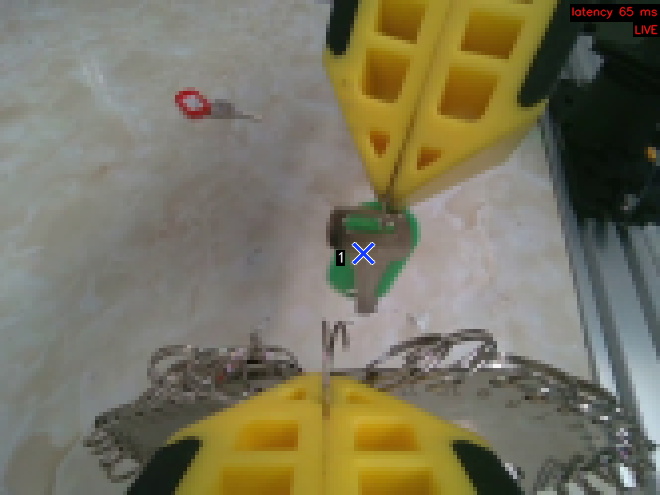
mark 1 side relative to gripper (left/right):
Right
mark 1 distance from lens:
11.2 centimetres
